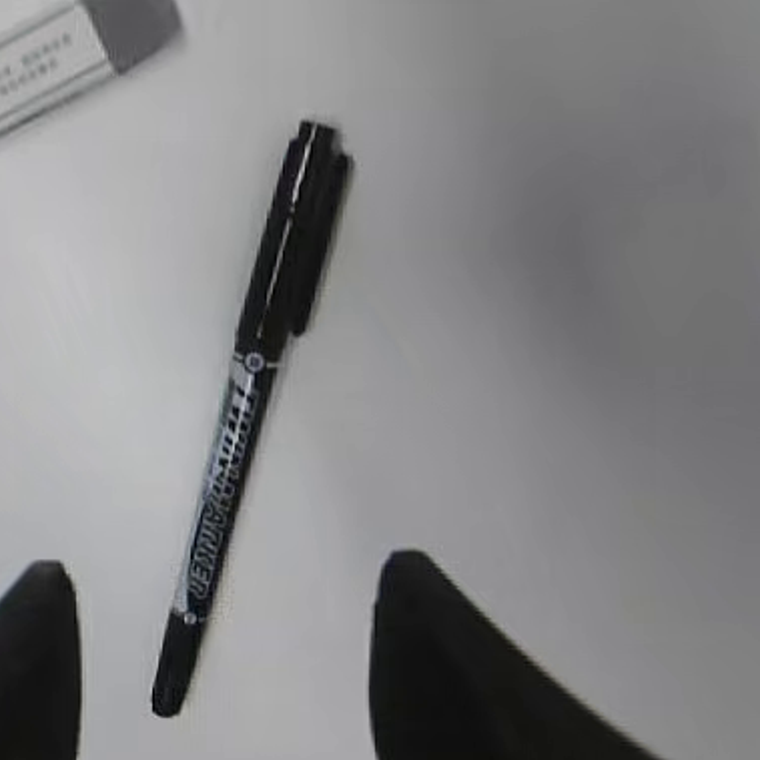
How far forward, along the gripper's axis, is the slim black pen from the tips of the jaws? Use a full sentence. The approach depth from the fingertips to the slim black pen is about 9.4 centimeters.
